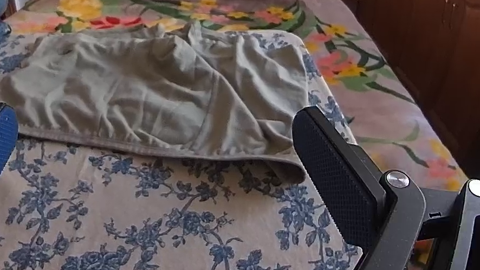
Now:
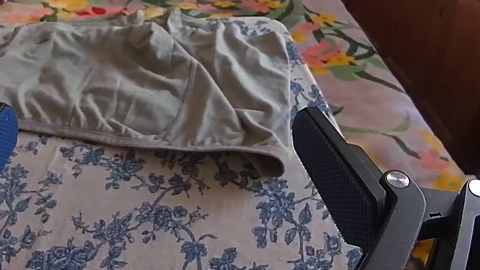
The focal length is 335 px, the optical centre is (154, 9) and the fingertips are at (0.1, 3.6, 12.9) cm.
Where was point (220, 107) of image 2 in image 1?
[243, 118]
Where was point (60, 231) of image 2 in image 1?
[93, 237]
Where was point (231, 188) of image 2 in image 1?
[255, 194]
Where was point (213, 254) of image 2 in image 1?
[240, 256]
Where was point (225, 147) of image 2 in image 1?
[249, 156]
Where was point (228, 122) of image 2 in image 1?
[251, 132]
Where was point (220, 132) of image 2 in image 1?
[244, 142]
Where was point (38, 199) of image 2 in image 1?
[70, 206]
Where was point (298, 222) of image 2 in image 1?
[318, 225]
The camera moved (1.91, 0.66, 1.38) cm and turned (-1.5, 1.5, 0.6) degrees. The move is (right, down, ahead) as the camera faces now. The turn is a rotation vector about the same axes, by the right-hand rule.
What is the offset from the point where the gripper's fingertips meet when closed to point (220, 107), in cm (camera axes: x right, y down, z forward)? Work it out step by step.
Same point in image 1: (243, 118)
Lens distortion: too large to triangulate
Estimated depth ≈ 31.2 cm
Right of the camera ≈ 6.4 cm
Down from the camera ≈ 9.5 cm
From the fingertips = (right, down, depth) - fingertips = (6.4, 9.5, 31.2) - (0.1, 3.6, 12.9) = (6.3, 5.9, 18.3) cm
Would the fingertips close on that exact spot? no
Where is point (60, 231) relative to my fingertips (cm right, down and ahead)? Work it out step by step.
Same point in image 1: (93, 237)
Lens distortion: too large to triangulate
Estimated depth ≈ 20.7 cm
Right of the camera ≈ -7.2 cm
Down from the camera ≈ 17.0 cm
From the fingertips = (right, down, depth) - fingertips = (-7.2, 17.0, 20.7) - (0.1, 3.6, 12.9) = (-7.3, 13.4, 7.8) cm
Would the fingertips close on that exact spot? no
